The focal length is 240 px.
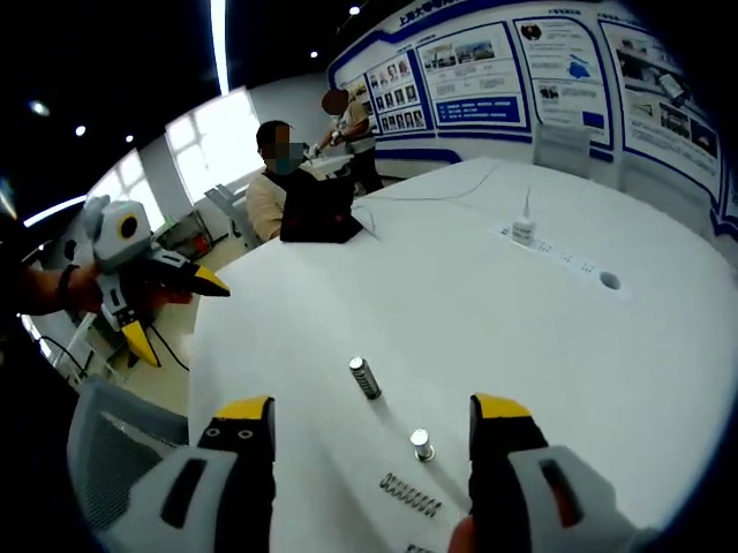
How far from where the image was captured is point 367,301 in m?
0.333

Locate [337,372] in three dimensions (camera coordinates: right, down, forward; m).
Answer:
(-0.039, 0.095, 0.250)

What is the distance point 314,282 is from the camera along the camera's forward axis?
0.406 meters

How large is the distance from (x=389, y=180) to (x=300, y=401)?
3.902 m

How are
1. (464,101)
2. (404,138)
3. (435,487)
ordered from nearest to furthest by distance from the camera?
1. (435,487)
2. (464,101)
3. (404,138)

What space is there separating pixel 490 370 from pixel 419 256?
22.8 centimetres

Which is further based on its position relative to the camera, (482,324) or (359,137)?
(359,137)

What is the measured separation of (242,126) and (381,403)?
15.079ft

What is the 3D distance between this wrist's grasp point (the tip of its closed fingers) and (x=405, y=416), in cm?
9.2

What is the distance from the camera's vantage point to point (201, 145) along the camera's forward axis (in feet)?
9.207

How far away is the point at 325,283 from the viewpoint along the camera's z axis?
394 millimetres

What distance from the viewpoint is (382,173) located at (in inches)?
146.14

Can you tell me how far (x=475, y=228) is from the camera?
416 mm

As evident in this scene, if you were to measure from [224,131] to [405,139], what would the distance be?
3.027 metres

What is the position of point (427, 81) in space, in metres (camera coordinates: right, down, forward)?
(0.584, -2.213, 1.884)

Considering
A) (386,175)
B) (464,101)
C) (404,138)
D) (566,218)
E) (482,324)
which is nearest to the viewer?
(482,324)

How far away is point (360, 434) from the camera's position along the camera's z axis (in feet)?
0.616

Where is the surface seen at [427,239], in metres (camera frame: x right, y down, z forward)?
(0.098, -0.084, 0.428)

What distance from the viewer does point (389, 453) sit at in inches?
6.63

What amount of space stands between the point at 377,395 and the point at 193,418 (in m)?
0.258

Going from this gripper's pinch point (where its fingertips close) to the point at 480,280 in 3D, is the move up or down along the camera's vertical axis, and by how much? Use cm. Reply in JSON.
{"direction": "up", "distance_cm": 6.8}

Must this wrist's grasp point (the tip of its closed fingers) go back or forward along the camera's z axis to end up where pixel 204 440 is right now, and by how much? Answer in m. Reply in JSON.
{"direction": "back", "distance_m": 0.073}

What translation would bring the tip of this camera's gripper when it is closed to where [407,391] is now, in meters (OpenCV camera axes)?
(0.029, 0.039, 0.089)

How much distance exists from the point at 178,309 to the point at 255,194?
2.401m

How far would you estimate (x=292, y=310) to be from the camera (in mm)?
359

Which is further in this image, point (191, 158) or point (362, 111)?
point (191, 158)
